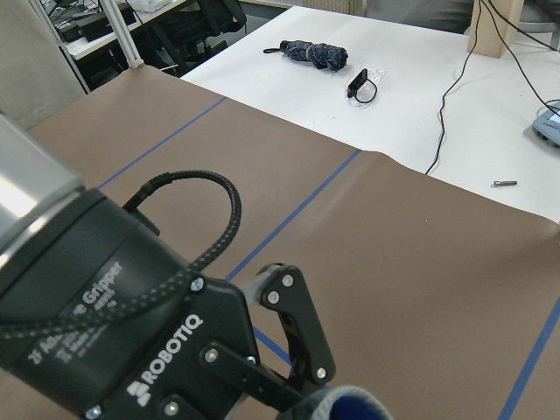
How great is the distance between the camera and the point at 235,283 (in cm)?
63.5

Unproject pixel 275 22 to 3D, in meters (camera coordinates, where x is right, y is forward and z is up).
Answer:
(-0.022, 1.549, 0.714)

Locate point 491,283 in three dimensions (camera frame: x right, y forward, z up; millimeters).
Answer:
(291, 559, -103)

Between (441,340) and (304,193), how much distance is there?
33.8 cm

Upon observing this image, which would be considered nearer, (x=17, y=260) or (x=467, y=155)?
(x=17, y=260)

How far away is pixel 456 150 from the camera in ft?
2.955

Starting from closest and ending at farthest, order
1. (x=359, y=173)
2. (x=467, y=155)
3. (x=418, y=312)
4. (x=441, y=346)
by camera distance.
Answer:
(x=441, y=346) < (x=418, y=312) < (x=359, y=173) < (x=467, y=155)

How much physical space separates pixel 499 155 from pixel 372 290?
498 millimetres

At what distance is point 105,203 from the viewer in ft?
0.593

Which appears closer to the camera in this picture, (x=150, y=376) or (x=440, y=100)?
(x=150, y=376)

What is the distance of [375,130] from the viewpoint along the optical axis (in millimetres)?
998

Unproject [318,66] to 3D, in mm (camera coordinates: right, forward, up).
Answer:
(114, 1250, 438)

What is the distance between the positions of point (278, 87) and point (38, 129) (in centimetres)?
67.3

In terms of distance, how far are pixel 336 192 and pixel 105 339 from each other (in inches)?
23.54

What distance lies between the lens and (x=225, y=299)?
0.605ft

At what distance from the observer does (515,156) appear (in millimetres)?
858

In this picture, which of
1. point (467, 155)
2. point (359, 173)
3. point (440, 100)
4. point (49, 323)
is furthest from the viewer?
point (440, 100)

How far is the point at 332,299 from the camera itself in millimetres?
585

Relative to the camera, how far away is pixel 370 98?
3.592ft

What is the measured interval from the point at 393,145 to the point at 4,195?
88.8cm

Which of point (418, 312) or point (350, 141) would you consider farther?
point (350, 141)

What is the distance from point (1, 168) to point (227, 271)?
1.665 ft

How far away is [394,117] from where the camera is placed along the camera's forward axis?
102.1 centimetres
